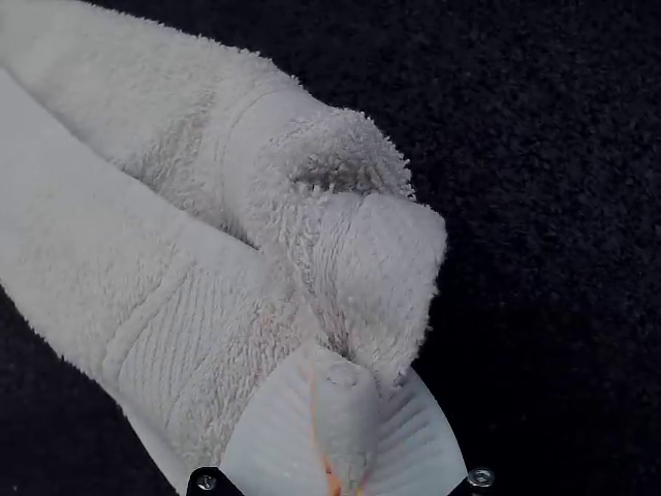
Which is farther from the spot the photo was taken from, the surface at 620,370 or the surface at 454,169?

the surface at 454,169

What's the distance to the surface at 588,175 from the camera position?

4.7 in

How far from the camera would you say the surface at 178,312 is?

5.1 in

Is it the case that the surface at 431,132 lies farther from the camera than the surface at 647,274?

yes

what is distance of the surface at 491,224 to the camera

5.0 in

